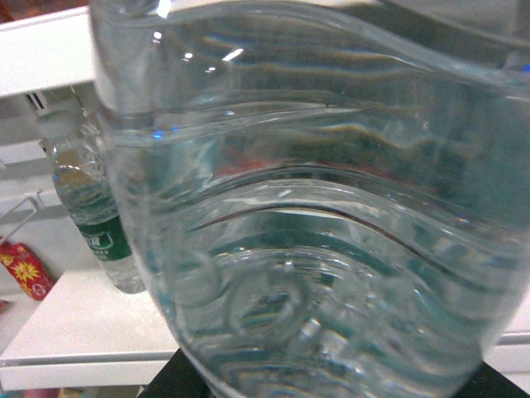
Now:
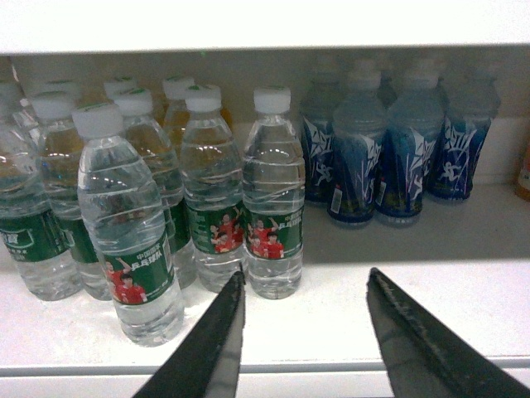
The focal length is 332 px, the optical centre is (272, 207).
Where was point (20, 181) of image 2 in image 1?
[95, 188]
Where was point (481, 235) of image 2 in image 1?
out of view
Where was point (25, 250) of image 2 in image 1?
[106, 251]
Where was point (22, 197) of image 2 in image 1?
[97, 203]
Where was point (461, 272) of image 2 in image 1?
out of view
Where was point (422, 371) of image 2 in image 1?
on the gripper
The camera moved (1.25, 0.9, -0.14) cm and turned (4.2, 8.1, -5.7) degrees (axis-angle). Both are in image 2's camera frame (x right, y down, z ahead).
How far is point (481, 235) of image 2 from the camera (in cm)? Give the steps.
Match in image 1: out of view, so can't triangulate
Estimated depth ≈ 46.9 cm
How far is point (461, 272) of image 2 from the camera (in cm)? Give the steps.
Match in image 1: out of view, so can't triangulate
Estimated depth ≈ 40.6 cm
